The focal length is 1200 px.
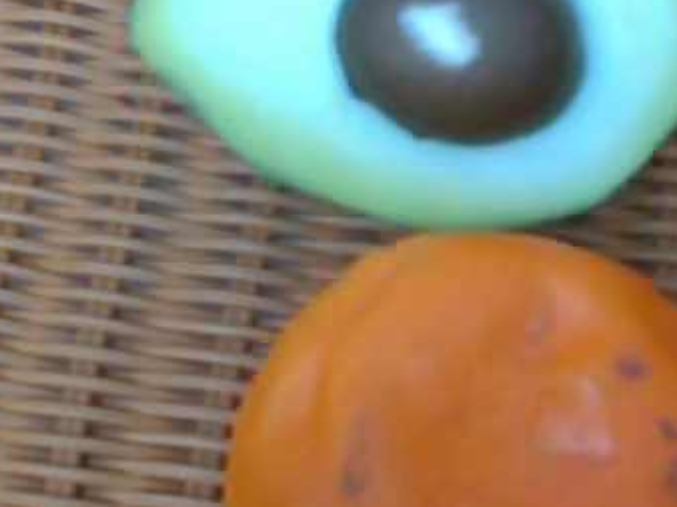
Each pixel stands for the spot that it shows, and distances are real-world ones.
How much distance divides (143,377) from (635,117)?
0.323ft

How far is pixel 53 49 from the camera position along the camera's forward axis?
0.240 metres

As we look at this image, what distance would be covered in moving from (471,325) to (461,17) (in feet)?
0.154

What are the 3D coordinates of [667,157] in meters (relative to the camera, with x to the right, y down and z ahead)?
(0.063, -0.018, 0.226)

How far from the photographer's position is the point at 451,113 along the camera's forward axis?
7.03 inches

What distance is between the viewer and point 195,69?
192 mm

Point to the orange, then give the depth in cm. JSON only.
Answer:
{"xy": [497, 453], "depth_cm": 15.3}

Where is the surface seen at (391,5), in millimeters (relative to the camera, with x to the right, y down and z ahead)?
(8, -37, 177)

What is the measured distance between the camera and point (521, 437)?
15.3 centimetres

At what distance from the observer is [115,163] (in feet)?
0.758

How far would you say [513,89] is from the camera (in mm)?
176

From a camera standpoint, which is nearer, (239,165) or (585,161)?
(585,161)

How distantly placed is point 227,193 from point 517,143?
0.218ft

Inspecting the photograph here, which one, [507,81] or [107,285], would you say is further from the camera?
[107,285]

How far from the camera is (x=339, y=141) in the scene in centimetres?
18.7

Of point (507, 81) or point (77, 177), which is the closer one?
point (507, 81)

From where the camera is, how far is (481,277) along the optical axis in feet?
0.527

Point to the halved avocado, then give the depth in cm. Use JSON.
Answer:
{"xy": [427, 25], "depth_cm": 17.5}
